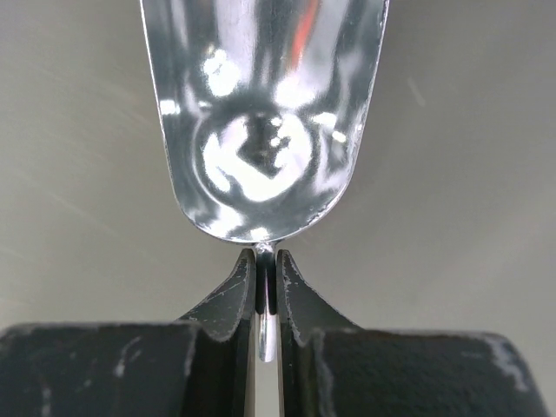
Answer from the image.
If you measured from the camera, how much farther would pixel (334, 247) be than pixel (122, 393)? 0.152 metres
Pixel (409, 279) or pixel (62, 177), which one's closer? pixel (62, 177)
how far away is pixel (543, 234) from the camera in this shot 0.195 metres
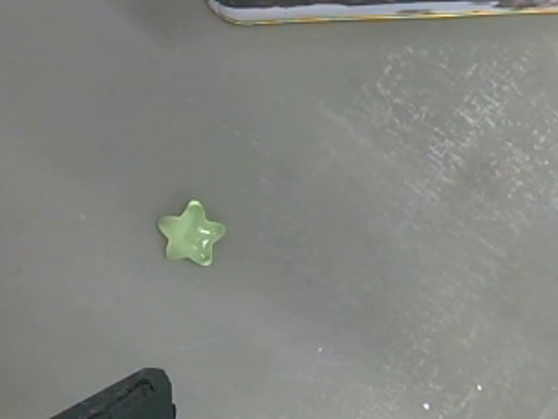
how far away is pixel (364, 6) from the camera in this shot 0.238 metres
